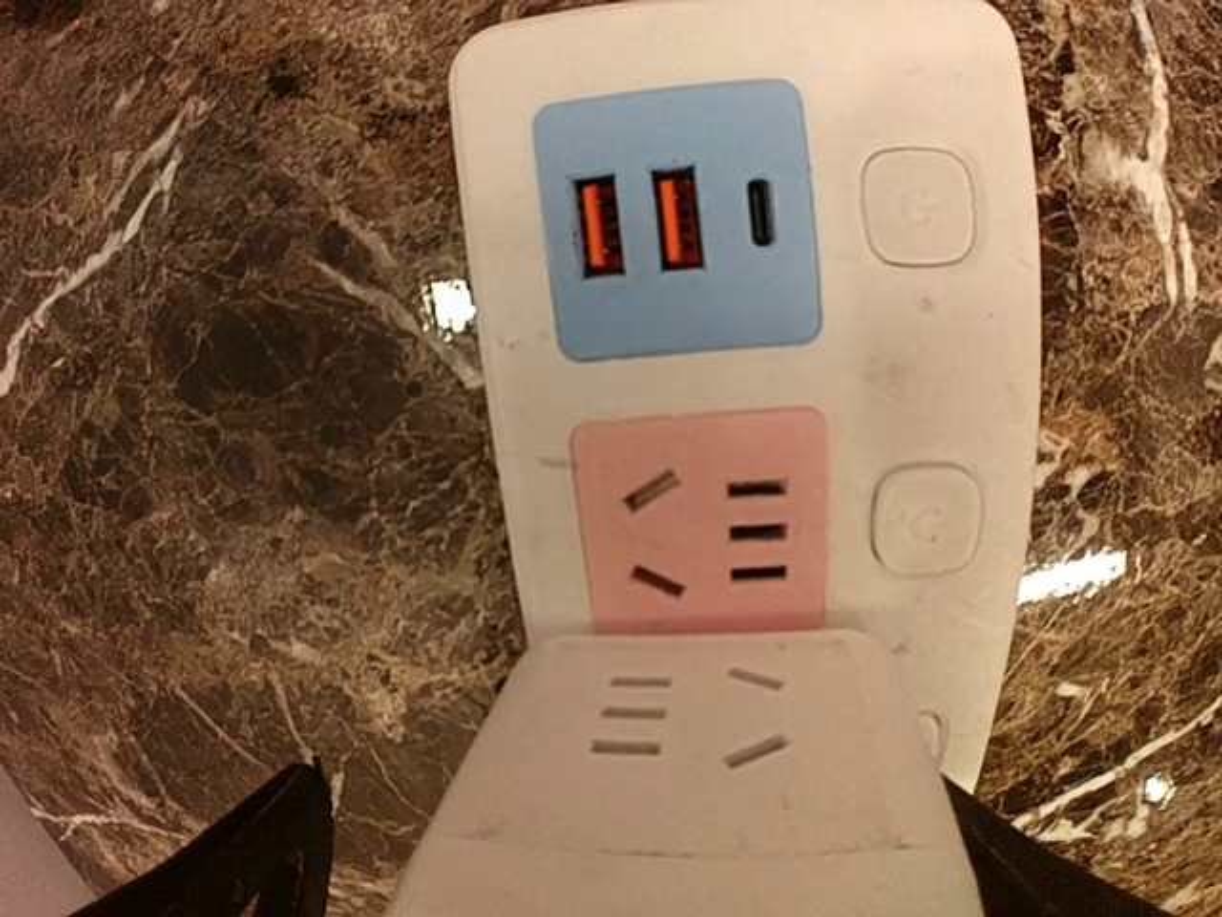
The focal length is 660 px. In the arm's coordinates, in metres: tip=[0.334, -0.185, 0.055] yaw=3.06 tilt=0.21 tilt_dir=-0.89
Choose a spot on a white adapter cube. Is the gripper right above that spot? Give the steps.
White adapter cube: at (646, 774)
Going straight down, the gripper lands at: (637, 669)
Offset right in the image: about 0.007 m
Offset up in the image: about 0.027 m (measured parallel to the ground, though from here the point appears below the landing spot)
Image right, in the arm's axes = (cos(yaw), sin(yaw)) = (cos(3.06), sin(3.06)) = (-0.997, 0.082)
Image up, in the arm's axes = (-sin(yaw), cos(yaw)) = (-0.082, -0.997)
Move = offset right * image right + offset up * image up = 0.007 * (-0.997, 0.082) + 0.027 * (-0.082, -0.997) = (-0.009, -0.026) m
Target = tip + move = (0.334, -0.185) + (-0.009, -0.026) = (0.325, -0.211) m
Length of the move = sqrt((-0.009)^2 + (-0.026)^2) = 0.028 m
Lined up (within 0.02 m)? 0.028 >= 0.02, so no
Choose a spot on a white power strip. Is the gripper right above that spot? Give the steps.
White power strip: at (753, 228)
Going straight down, the gripper lands at: (637, 669)
Offset right in the image: about 0.017 m
Offset up in the image: about 0.084 m
Image right, in the arm's axes = (cos(yaw), sin(yaw)) = (cos(3.06), sin(3.06)) = (-0.997, 0.082)
Image up, in the arm's axes = (-sin(yaw), cos(yaw)) = (-0.082, -0.997)
Move = offset right * image right + offset up * image up = 0.017 * (-0.997, 0.082) + 0.084 * (-0.082, -0.997) = (-0.024, -0.082) m
Target = tip + move = (0.334, -0.185) + (-0.024, -0.082) = (0.310, -0.267) m
Length of the move = sqrt((-0.024)^2 + (-0.082)^2) = 0.085 m
Lined up (within 0.02 m)? 0.085 >= 0.02, so no
